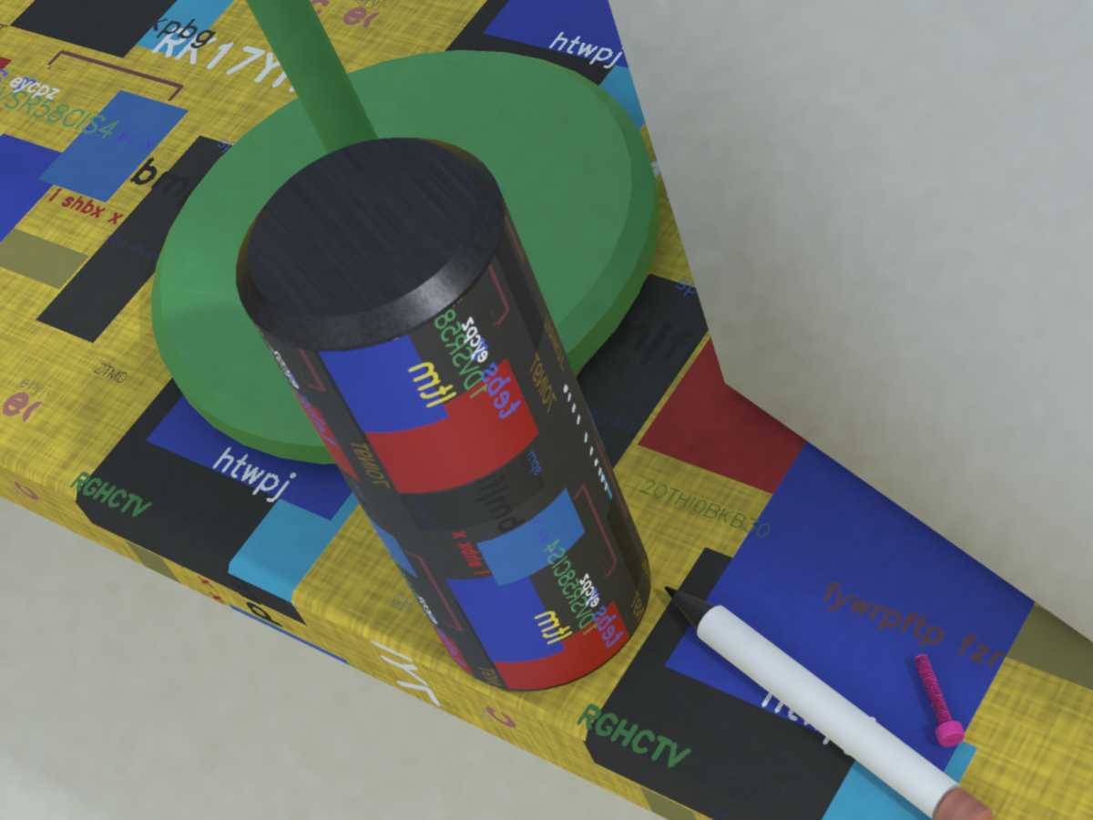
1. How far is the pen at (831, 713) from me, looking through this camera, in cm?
That's 40.1 cm.
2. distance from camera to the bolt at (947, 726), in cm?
I'd estimate 39.5 cm.
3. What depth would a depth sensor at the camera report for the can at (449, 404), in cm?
Maybe 35.0 cm.
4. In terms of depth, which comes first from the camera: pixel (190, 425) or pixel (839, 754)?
It looks like pixel (839, 754) is nearer.
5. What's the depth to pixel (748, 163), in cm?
Somewhere near 37.6 cm.
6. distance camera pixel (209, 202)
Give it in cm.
Depth: 54.4 cm.
